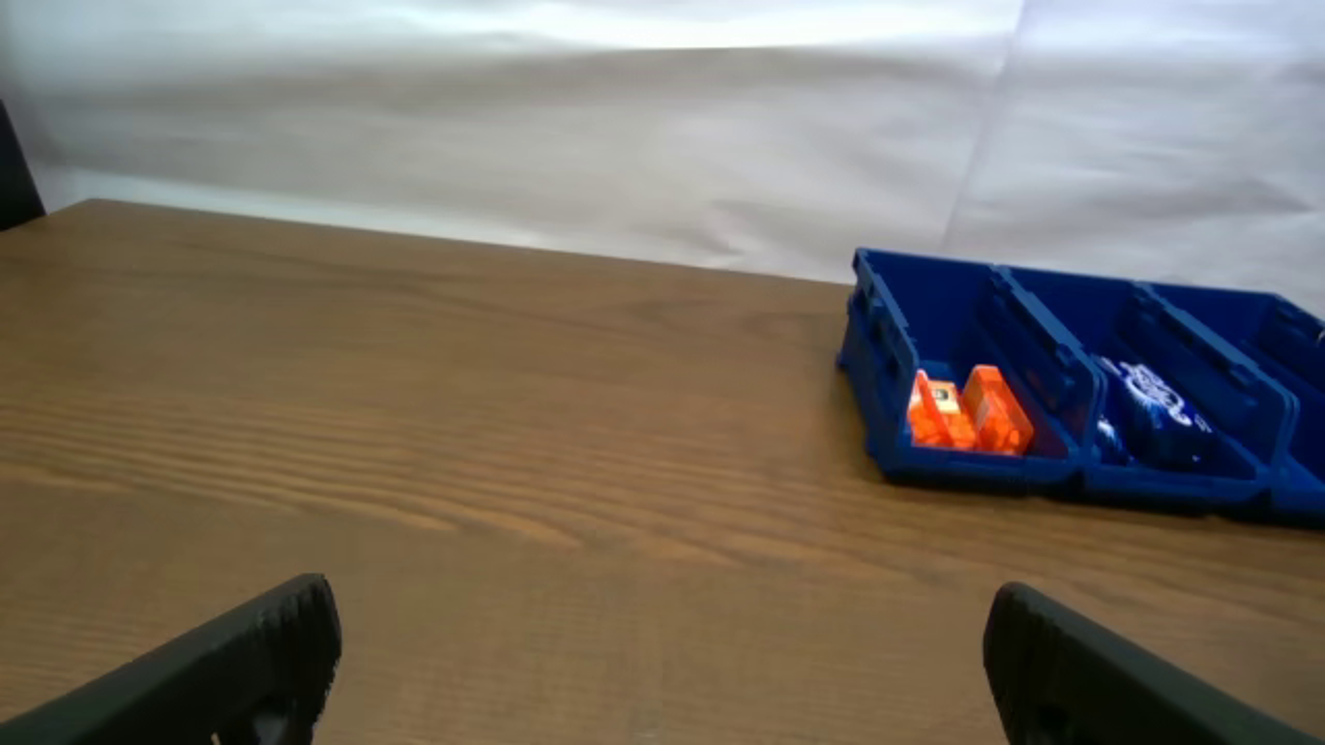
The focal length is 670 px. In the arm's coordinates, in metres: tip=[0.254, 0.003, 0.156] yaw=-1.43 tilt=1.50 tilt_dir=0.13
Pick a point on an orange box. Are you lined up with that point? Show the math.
Orange box: pixel (1005, 431)
Spot straight below the gripper: below the image
Offset right in the image ≈ 0.196 m
Offset up in the image ≈ 0.248 m
Image right, in the arm's axes = (cos(yaw), sin(yaw)) = (cos(-1.43), sin(-1.43)) = (0.140, -0.990)
Image up, in the arm's axes = (-sin(yaw), cos(yaw)) = (0.990, 0.140)
Move = offset right × image right + offset up × image up = 0.196 × (0.140, -0.990) + 0.248 × (0.990, 0.140) = (0.273, -0.159) m
Target = tip + move = (0.254, 0.003) + (0.273, -0.159) = (0.527, -0.156) m
Length of the move = √(0.273² + (-0.159)²) = 0.316 m
Lined up (within 0.02 m)? 0.316 ≥ 0.02, so no
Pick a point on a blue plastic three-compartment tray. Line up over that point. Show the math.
Blue plastic three-compartment tray: pixel (945, 317)
Spot straight below the gripper: below the image
Offset right in the image ≈ 0.198 m
Offset up in the image ≈ 0.374 m
Image right, in the arm's axes = (cos(yaw), sin(yaw)) = (cos(-1.43), sin(-1.43)) = (0.140, -0.990)
Image up, in the arm's axes = (-sin(yaw), cos(yaw)) = (0.990, 0.140)
Move = offset right × image right + offset up × image up = 0.198 × (0.140, -0.990) + 0.374 × (0.990, 0.140) = (0.398, -0.144) m
Target = tip + move = (0.254, 0.003) + (0.398, -0.144) = (0.652, -0.141) m
Length of the move = √(0.398² + (-0.144)²) = 0.423 m
Already lined up (within 0.02 m)? 0.423 ≥ 0.02, so no
